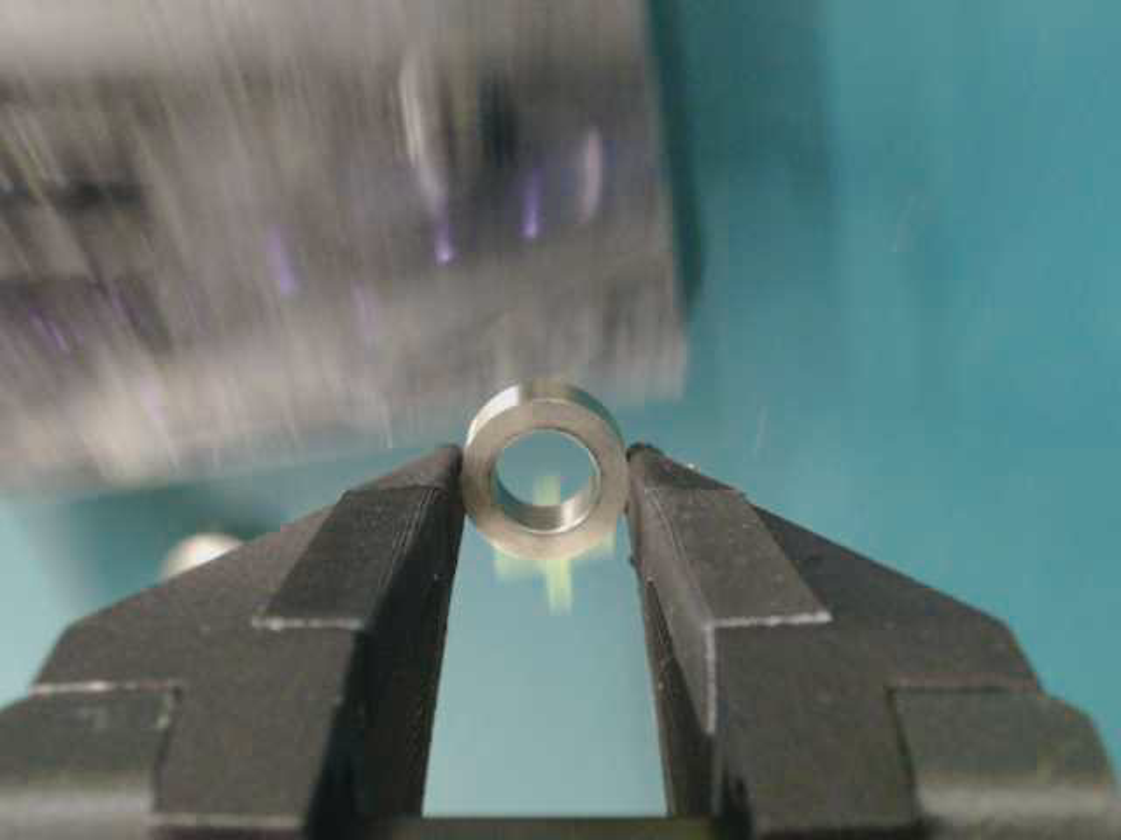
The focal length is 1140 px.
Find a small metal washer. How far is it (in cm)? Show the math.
Location: (538, 532)
Endpoints: (543, 380), (543, 559)
Size in pixels = 559 - 380 = 179 px
Physical size ≈ 2.6 cm
Depth = focal length × physical size / size in pixels = 1140 × 2.6 / 179 = 16.6 cm
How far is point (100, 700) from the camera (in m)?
0.079
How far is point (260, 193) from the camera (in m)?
0.208
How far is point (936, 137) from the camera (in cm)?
23.4
